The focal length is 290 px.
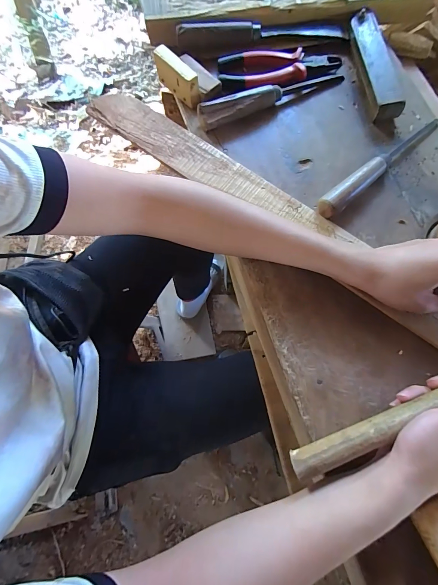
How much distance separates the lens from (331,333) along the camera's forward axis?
1.120 ft

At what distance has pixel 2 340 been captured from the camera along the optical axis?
0.311 meters

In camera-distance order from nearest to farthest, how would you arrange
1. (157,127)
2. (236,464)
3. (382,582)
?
(382,582)
(157,127)
(236,464)

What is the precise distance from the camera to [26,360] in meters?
0.356

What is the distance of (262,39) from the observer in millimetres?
447

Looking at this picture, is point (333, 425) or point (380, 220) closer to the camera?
point (333, 425)

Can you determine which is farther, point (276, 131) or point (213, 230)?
point (276, 131)

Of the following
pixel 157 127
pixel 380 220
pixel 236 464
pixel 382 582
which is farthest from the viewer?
pixel 236 464

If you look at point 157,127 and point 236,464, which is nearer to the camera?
point 157,127

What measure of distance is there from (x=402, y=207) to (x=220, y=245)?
0.257m

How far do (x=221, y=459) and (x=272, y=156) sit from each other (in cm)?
95.4

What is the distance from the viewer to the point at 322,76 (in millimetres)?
435

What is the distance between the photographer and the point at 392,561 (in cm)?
27.8

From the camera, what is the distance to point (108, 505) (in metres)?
0.924

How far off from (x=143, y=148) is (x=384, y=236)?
0.354m

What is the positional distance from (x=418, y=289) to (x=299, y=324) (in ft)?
0.418

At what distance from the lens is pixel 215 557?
275 millimetres

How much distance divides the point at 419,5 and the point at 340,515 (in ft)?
2.309

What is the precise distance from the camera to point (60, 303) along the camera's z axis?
1.516ft

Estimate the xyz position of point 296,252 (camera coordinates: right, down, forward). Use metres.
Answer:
(0.087, -0.044, 0.318)

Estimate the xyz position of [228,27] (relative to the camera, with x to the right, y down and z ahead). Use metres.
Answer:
(0.016, -0.407, 0.441)

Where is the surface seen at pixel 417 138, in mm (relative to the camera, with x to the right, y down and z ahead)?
(285, -221, 406)

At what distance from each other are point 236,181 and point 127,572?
1.472 feet
